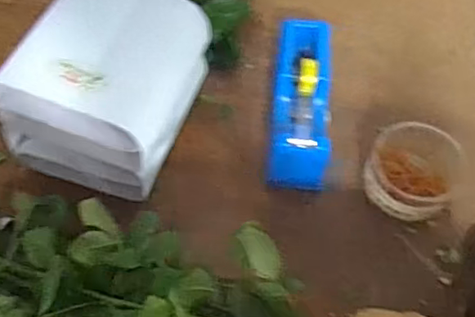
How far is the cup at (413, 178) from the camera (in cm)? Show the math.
Opposite edges: (412, 120), (412, 222)
Real span: about 12.2 cm
Span in the image = 222 - 120 = 102 px
Focal length: about 570 px
Distance from the camera = focal length * real span / span in the image = 570 * 12.2 / 102 = 68.2 cm
